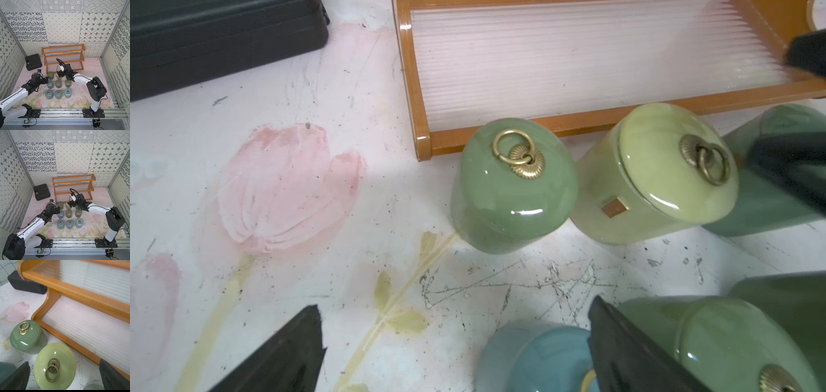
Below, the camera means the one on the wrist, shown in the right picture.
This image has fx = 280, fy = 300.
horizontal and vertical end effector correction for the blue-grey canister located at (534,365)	Right by 36 millimetres / down by 47 millimetres
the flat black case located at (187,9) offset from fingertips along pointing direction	175 millimetres
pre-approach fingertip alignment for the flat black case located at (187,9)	Left by 205 millimetres / up by 91 millimetres
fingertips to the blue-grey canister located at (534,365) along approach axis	13 millimetres
